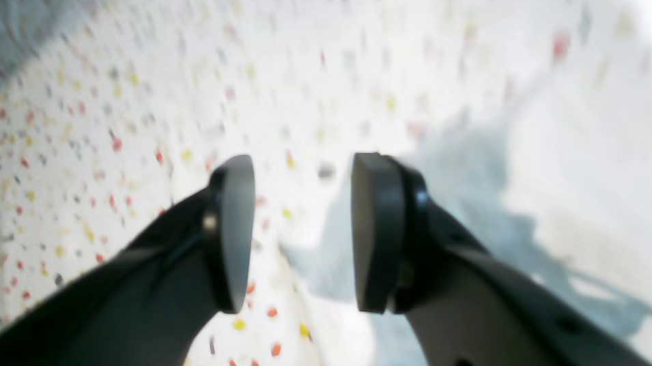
Measured from the camera, the farther of the spot at pixel (x=217, y=254) and the spot at pixel (x=648, y=98) is the spot at pixel (x=648, y=98).
The T-shirt located at (x=620, y=162) lies at roughly 7.4 inches from the camera.
In this image, the depth of the spot at pixel (x=589, y=302) is roughly 7.0 inches.
Straight-line distance, the spot at pixel (x=217, y=254) to the T-shirt located at (x=620, y=162): 7.9 inches.
The spot at pixel (x=7, y=152) and the spot at pixel (x=139, y=274) are 20.6 inches apart.
The distance between the lens and the spot at pixel (x=7, y=152) is 17.5 inches.
The spot at pixel (x=479, y=286) is at a depth of 2.7 inches.
Between the spot at pixel (x=139, y=274) and the spot at pixel (x=237, y=320), the nearer to the camera turns out to be the spot at pixel (x=139, y=274).
